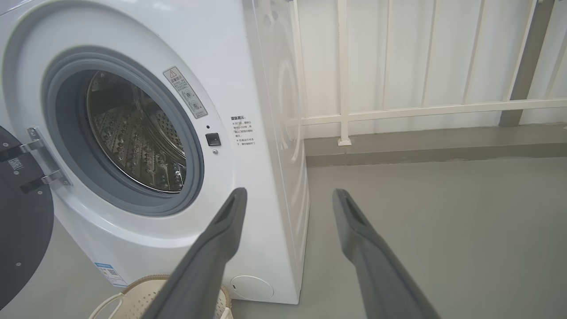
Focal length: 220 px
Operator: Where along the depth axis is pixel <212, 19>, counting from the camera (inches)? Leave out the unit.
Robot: 10.4
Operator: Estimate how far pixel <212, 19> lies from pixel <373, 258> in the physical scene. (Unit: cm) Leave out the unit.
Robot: 31.6
